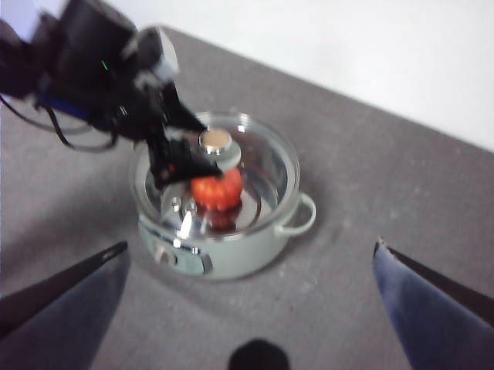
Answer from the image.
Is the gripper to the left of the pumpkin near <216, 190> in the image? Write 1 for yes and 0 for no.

0

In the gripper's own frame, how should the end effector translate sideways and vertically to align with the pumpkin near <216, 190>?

55 millimetres to the left, 127 millimetres down

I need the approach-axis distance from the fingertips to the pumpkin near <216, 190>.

372 millimetres

